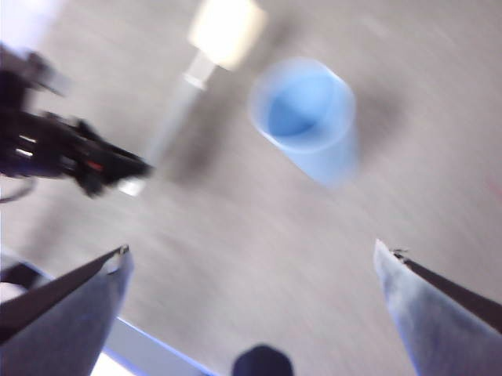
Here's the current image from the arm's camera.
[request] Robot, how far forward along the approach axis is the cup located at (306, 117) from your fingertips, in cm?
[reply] Around 26.9 centimeters forward.
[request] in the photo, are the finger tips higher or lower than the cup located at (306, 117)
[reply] The finger tips are lower in the photo.
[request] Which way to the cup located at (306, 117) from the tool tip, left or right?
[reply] I'm going with right.
